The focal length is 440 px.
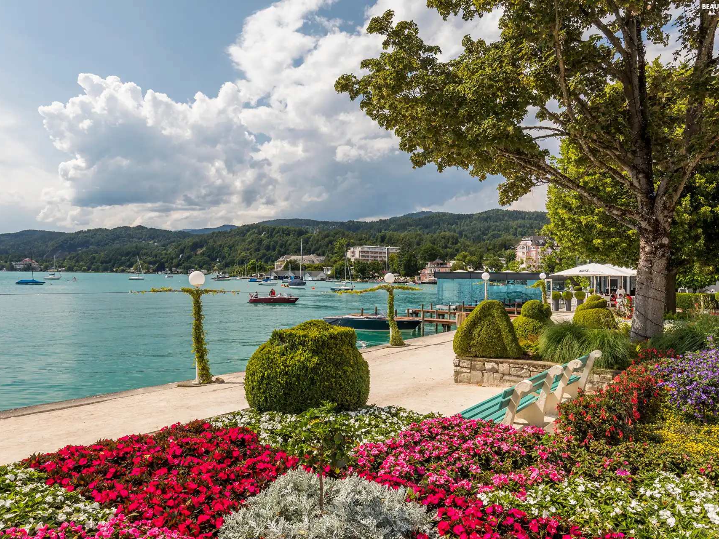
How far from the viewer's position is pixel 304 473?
3.02m

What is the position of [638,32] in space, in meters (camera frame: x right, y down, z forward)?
(5.07, -4.31, 8.25)

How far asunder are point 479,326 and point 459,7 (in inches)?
243

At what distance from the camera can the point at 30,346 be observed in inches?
990

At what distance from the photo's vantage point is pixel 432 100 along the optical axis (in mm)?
7717

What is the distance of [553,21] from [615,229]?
880cm

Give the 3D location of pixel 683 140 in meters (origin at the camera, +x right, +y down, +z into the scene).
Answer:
(5.76, -2.30, 8.10)

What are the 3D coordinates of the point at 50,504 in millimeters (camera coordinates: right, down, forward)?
(-2231, 1696, 3086)

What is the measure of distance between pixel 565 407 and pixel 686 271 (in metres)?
14.0

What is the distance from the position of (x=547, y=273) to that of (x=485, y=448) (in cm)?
3841

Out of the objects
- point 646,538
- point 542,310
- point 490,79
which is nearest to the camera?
point 646,538

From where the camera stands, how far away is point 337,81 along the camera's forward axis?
8951mm

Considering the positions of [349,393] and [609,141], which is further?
[609,141]

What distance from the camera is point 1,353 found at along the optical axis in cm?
2276

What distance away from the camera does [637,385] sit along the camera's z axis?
5.26 meters

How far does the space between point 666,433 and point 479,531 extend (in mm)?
3039

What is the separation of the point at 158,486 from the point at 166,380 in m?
14.0

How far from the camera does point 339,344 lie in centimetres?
579

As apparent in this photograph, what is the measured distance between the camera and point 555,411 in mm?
6240

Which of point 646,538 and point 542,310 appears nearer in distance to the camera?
point 646,538

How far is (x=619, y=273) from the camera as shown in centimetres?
2385

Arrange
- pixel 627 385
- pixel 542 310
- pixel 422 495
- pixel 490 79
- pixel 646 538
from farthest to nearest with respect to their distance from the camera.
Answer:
pixel 542 310 > pixel 490 79 > pixel 627 385 > pixel 422 495 > pixel 646 538

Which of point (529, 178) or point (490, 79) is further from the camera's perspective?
point (529, 178)
